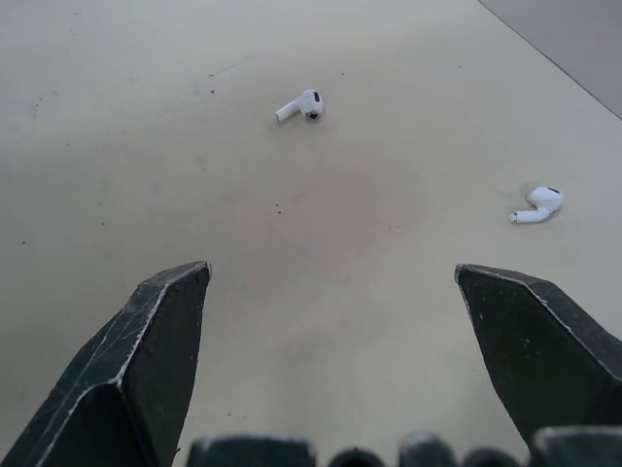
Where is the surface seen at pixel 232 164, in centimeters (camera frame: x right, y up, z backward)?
(-4.1, 3.6, -19.7)

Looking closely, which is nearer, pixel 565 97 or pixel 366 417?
pixel 366 417

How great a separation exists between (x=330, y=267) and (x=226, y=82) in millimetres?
133

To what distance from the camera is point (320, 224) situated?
182 millimetres

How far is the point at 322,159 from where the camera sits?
202mm

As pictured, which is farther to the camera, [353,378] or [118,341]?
[353,378]

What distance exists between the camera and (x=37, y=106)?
0.206m

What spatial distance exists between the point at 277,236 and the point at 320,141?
0.210ft

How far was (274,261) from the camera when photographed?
0.170m

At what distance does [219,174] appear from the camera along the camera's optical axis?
19.3 cm

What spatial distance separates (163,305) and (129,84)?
0.639 feet

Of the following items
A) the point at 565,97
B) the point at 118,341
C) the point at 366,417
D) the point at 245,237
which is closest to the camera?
the point at 118,341

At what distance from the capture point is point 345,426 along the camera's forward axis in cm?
13.6

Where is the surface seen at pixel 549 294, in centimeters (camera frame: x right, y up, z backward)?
(4.5, -1.1, -7.2)

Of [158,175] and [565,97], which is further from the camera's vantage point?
[565,97]

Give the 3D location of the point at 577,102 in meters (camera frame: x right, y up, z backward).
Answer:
(0.169, 0.084, -0.240)

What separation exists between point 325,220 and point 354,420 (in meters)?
0.088

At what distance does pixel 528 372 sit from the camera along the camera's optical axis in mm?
75

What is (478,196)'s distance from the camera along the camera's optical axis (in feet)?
0.645

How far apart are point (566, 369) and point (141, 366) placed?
0.236 ft

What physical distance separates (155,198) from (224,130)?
54 mm

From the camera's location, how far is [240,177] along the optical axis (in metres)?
0.193

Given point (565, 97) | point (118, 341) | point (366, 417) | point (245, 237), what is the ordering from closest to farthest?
point (118, 341) < point (366, 417) < point (245, 237) < point (565, 97)
